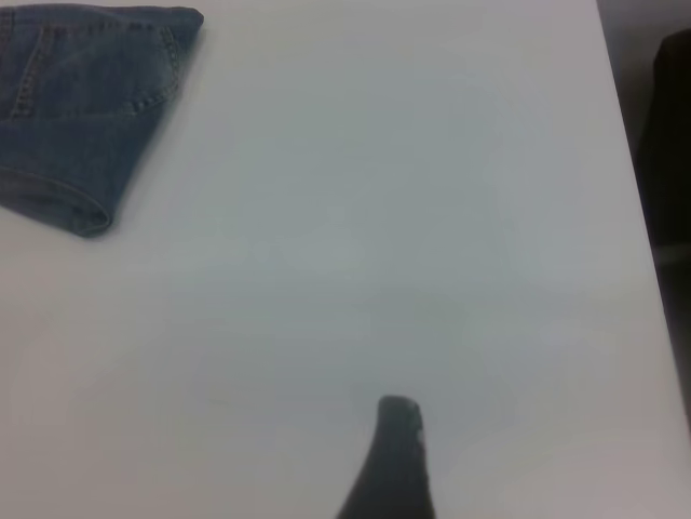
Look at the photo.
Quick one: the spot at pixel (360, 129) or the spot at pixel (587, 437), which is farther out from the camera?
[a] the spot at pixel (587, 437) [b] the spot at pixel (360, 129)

[b]

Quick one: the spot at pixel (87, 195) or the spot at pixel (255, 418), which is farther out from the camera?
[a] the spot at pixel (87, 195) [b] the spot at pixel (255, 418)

[a]

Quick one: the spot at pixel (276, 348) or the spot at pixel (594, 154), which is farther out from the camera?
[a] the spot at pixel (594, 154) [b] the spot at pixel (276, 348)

[a]

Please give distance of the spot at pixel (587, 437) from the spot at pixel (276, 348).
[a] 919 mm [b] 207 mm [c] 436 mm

[b]

